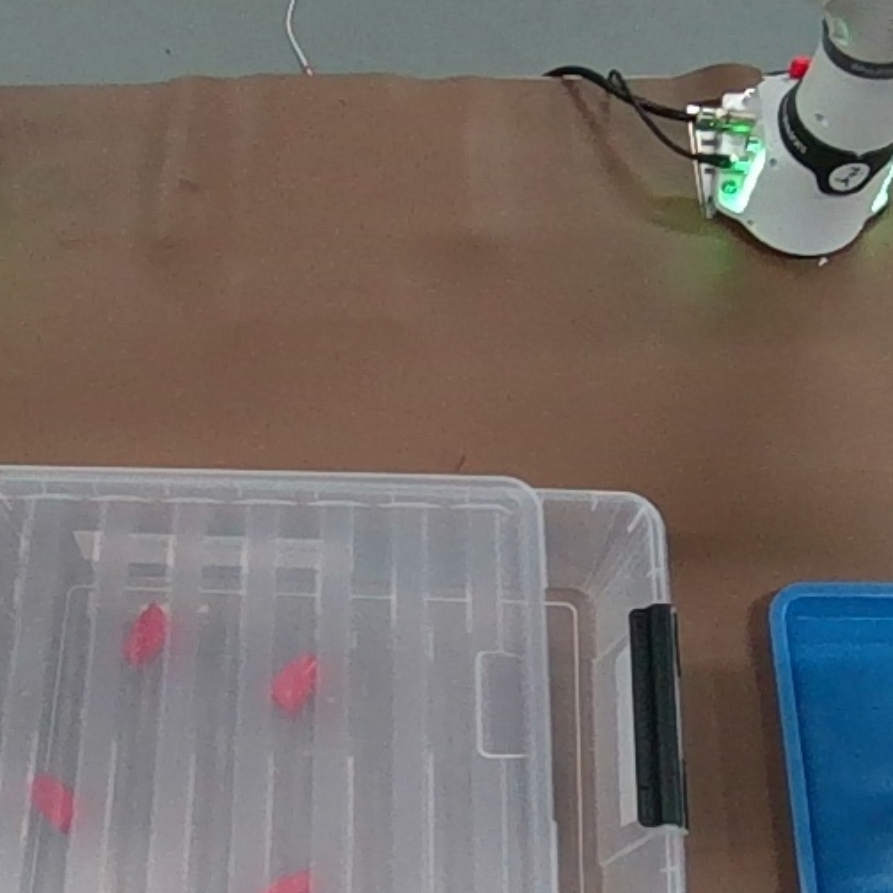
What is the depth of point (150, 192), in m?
1.334
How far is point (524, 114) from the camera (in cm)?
136.3
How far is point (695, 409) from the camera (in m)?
1.221
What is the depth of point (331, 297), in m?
1.265
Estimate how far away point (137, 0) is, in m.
2.547
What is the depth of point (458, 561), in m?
0.958
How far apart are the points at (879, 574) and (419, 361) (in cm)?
52.0
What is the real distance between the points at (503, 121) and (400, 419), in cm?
41.8
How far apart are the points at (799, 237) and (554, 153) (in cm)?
29.4
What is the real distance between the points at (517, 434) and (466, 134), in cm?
39.4
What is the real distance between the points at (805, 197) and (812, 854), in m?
0.690
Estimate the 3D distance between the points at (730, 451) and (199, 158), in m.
0.689
